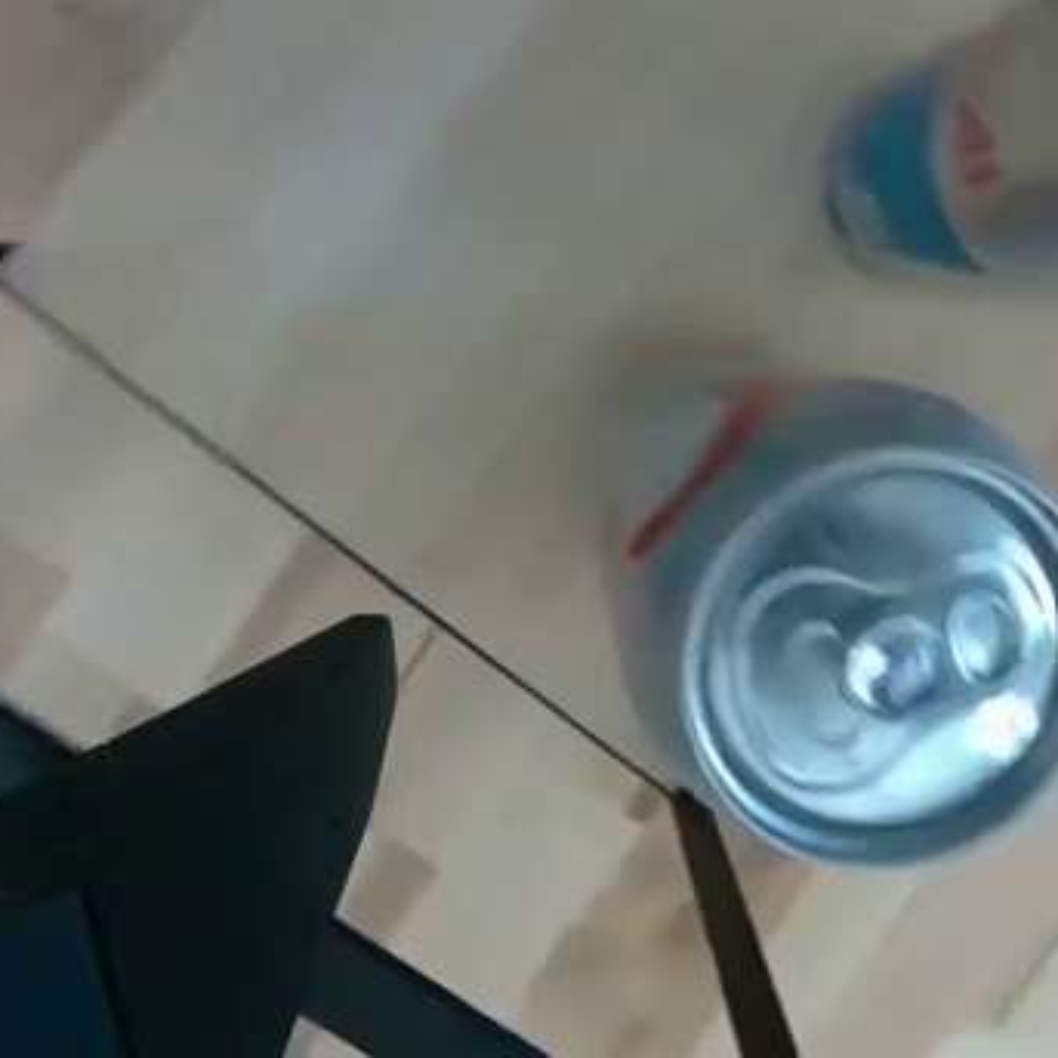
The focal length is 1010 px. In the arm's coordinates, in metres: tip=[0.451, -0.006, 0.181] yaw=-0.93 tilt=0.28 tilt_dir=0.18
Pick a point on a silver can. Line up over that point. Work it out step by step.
Silver can: pixel (871, 664)
Going straight down, the gripper lands at: (737, 644)
Offset right in the picture ≈ 0.017 m
Offset up in the picture ≈ -0.003 m
Picture right, in the arm's axes = (cos(yaw), sin(yaw)) = (cos(-0.93), sin(-0.93)) = (0.598, -0.802)
Picture up, in the arm's axes = (-sin(yaw), cos(yaw)) = (0.802, 0.598)
Move = offset right × picture right + offset up × picture up = 0.017 × (0.598, -0.802) + (-0.003) × (0.802, 0.598) = (0.008, -0.015) m
Goal = tip + move = (0.451, -0.006) + (0.008, -0.015) = (0.459, -0.021) m
Distance to move = √(0.008² + (-0.015)²) = 0.017 m
Lined up before moving (within 0.02 m)? 0.017 < 0.02, so yes
